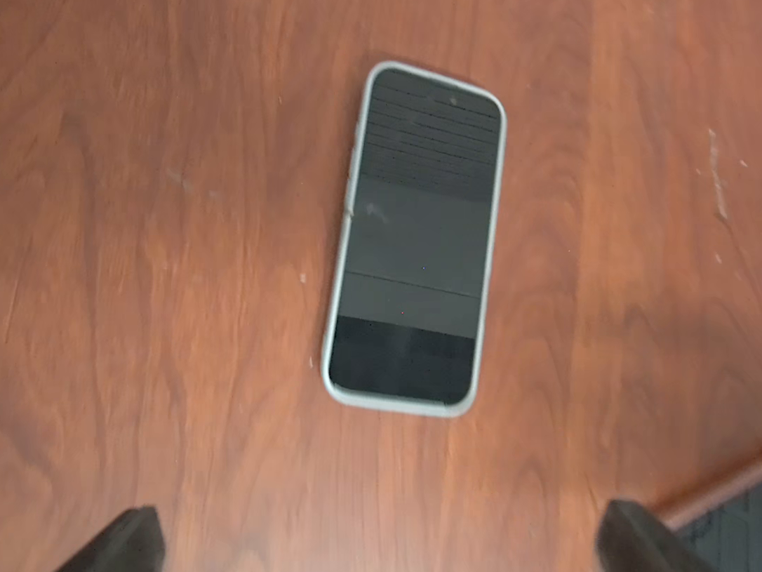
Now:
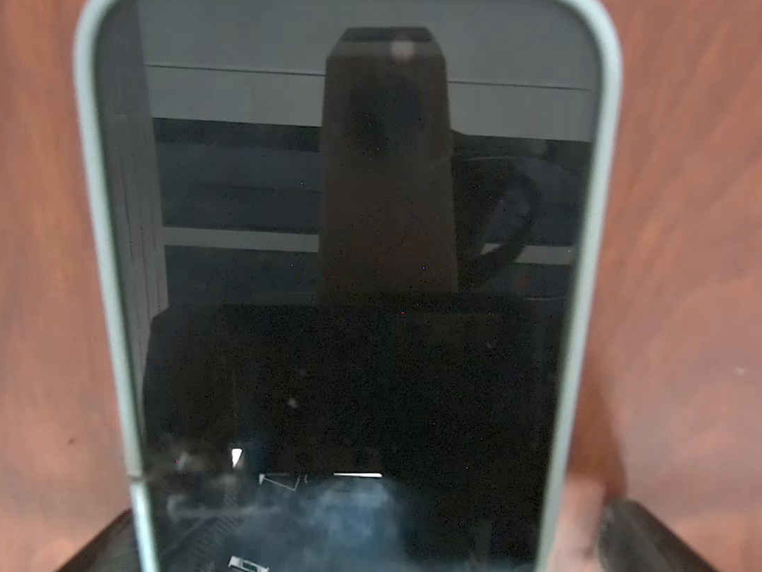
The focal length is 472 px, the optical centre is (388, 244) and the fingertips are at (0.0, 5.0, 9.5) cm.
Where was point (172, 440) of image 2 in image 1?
[367, 202]
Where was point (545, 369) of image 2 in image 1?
[487, 208]
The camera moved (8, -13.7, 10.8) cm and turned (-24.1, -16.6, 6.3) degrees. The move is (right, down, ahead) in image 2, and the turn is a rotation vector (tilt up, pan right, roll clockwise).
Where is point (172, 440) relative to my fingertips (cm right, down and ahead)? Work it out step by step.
Same point in image 1: (367, 202)
Lens distortion: small
Corrected for the turn = (367, 202) rotated by (24.1, 16.6, -6.3) degrees = (497, -31)
Disparity in y = -31 - 440 = -471 px
Pixels from centre = -31 - 244 = -275 px
Depth = (focal length × move down - pixels from centre × move ahead) / disparity = (472 × (-13.7) - (-275) × 10.8) / (-471) = (-6466.4 - (-2970)) / (-471) = -3496.4 / (-471) = 7.4 cm
Right of the camera ≈ -3.4 cm
Down from the camera ≈ 2.9 cm
Offset = (right, down, depth) - fingertips = (-3.4, 2.9, 7.4) - (0.0, 5.0, 9.5) = (-3.4, -2.1, -2.1) cm
Is that point where the fingertips would close? no
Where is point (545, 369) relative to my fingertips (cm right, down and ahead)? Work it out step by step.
Same point in image 1: (487, 208)
Lens distortion: small
Corrected for the turn = (487, 208) rotated by (24.1, 16.6, -6.3) degrees = (655, -56)
Disparity in y = -56 - 369 = -425 px
Pixels from centre = -56 - 244 = -300 px
Depth = (focal length × move down - pixels from centre × move ahead) / disparity = (472 × (-13.7) - (-300) × 10.8) / (-425) = (-6466.4 - (-3240)) / (-425) = -3226.4 / (-425) = 7.6 cm
Right of the camera = (x - centre x) × depth / focal length = (545 - 388) × 7.6 / 472 = 2.5 cm
Down from the camera = (y - centre y) × depth / focal length = (369 - 244) × 7.6 / 472 = 2.0 cm
Offset = (right, down, depth) - fingertips = (2.5, 2.0, 7.6) - (0.0, 5.0, 9.5) = (2.5, -3.0, -1.9) cm
Is that point where the fingertips would close? no
